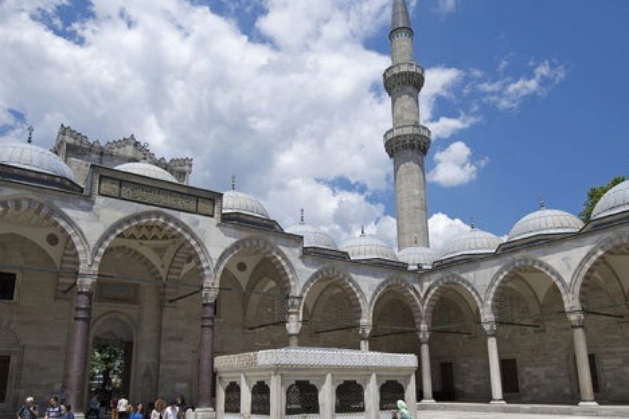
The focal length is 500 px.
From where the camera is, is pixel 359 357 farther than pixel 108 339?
No

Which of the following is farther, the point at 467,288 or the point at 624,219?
the point at 467,288

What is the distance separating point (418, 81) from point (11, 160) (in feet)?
67.2

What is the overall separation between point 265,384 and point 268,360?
17.2 inches

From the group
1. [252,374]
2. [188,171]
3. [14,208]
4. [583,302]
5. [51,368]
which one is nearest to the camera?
[252,374]

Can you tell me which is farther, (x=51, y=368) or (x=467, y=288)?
(x=467, y=288)

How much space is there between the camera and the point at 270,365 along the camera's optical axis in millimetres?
6819

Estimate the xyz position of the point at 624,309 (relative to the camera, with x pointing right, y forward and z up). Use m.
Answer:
(11.97, 18.81, -3.90)

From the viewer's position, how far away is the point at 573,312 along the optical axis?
1626cm

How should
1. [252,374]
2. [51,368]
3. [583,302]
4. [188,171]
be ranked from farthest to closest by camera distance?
[188,171] → [583,302] → [51,368] → [252,374]

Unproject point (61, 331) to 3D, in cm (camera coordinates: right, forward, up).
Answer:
(-862, 1696, -419)

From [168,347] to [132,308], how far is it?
1970 millimetres

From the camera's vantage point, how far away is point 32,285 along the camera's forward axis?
16.9m

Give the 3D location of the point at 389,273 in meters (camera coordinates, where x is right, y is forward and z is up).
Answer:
(3.14, 20.83, -2.73)

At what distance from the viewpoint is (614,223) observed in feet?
51.9

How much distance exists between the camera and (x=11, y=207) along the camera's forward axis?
13.7 meters

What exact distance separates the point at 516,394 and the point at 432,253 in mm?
7452

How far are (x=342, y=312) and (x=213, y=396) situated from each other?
8.52m

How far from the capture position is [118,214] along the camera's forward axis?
49.1 feet

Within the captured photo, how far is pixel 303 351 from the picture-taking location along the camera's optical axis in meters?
6.97

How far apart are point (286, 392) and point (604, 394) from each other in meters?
17.5

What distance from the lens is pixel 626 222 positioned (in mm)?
15396

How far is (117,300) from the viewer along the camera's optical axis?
18.2 m
